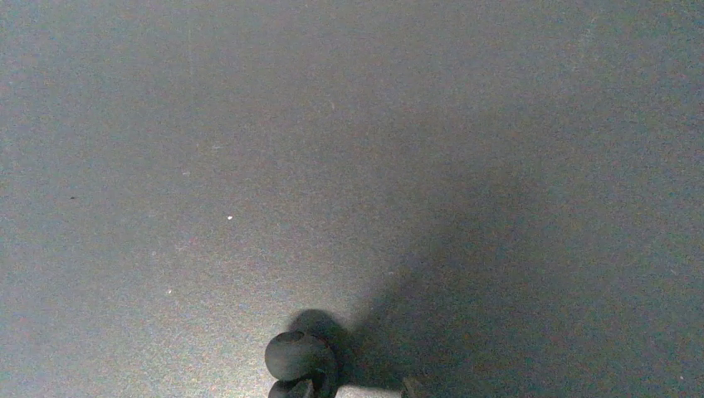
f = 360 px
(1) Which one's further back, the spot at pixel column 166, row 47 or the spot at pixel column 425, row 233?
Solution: The spot at pixel column 166, row 47
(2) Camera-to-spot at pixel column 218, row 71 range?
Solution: 13.9 cm
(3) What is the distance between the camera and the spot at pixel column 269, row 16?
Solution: 13.5 cm
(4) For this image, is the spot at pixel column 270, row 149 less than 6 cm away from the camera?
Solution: No
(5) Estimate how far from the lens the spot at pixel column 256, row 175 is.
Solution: 13.0 cm
